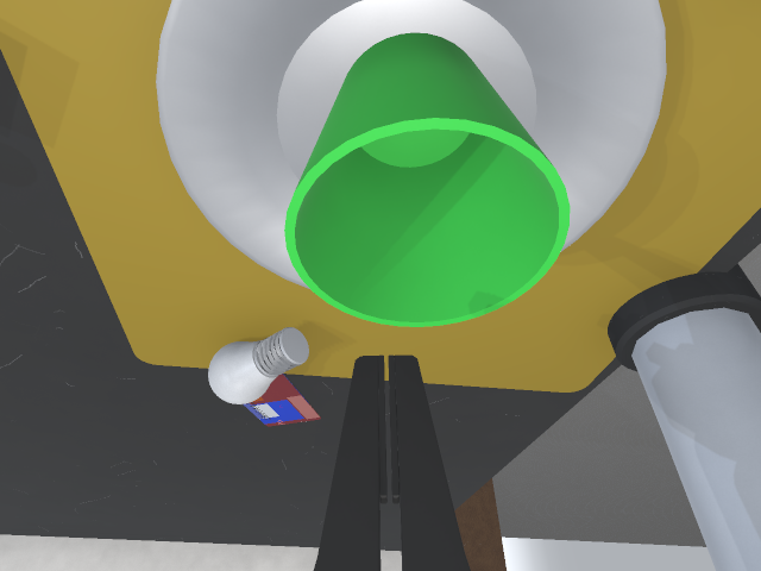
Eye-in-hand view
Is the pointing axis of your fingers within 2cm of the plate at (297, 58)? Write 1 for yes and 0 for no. 0
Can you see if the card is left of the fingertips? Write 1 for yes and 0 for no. 1
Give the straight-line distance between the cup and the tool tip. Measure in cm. 10.3
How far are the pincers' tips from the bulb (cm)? 19.7
